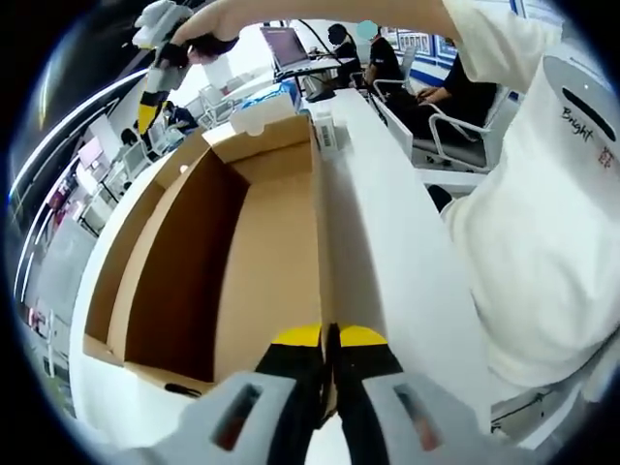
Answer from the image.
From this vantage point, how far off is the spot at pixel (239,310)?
Approx. 7.2 in.
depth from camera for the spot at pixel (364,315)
Approx. 6.4 in.
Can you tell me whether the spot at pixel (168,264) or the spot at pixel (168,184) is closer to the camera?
The spot at pixel (168,264).
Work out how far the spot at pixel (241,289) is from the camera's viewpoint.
Approx. 7.8 in.
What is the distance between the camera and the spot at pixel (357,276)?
Approx. 7.3 in.
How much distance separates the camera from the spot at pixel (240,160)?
Approx. 10.5 in.
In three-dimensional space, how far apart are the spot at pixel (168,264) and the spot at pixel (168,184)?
Approx. 8.8 in.
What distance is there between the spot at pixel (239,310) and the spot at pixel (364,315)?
Approx. 4.8 in.
